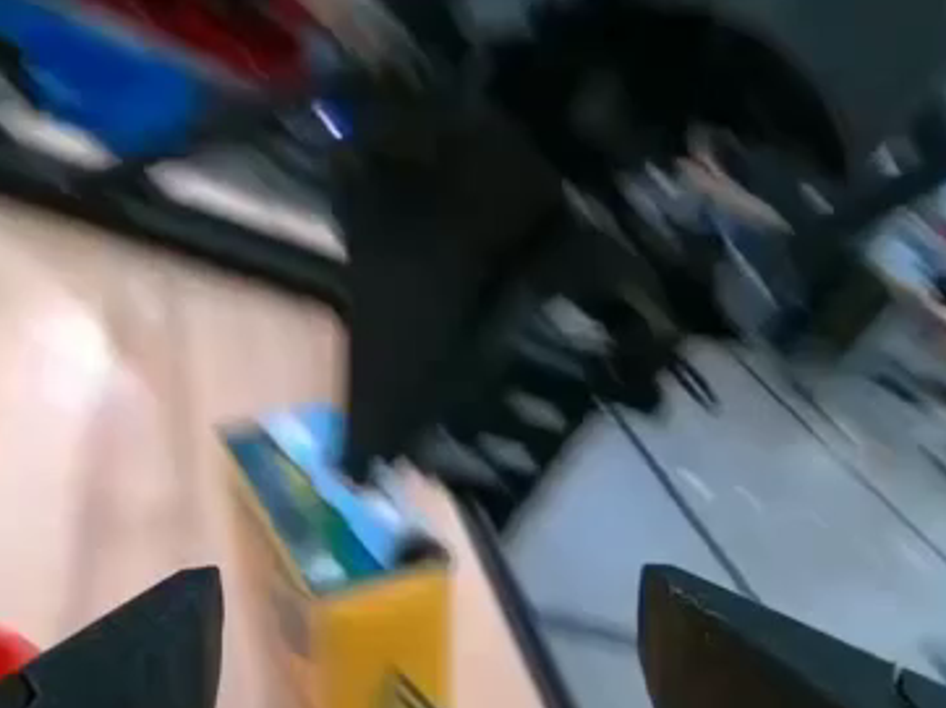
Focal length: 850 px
gripper lateral delta to the yellow-green crayon box at 343,563:
Left by 0.013 m
remaining stroke from fingertips to the yellow-green crayon box at 343,563:
0.045 m
